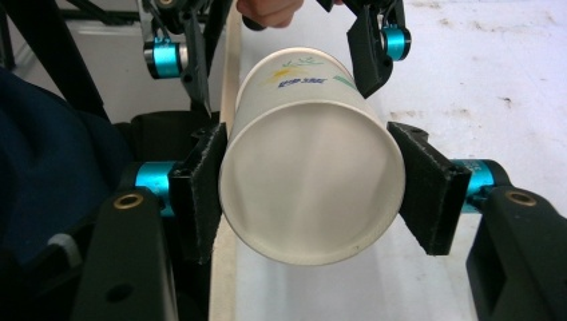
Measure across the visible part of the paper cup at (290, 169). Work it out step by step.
Physical span ≈ 5.2 cm
Opposite edges: (224, 214), (373, 114)
Span in pixels = √((373 − 224)² + (214 − 114)²) = 179 px
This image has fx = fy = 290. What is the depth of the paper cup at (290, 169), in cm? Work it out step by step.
Distance from the camera = focal length × physical span ÷ span in pixels = 290 × 5.2 ÷ 179 = 8.4 cm
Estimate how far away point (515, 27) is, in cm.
34.5
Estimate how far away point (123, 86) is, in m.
1.186
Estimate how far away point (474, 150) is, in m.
0.246
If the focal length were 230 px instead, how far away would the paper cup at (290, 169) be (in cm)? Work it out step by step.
Distance from the camera = focal length × physical span ÷ span in pixels = 230 × 5.2 ÷ 179 = 6.7 cm
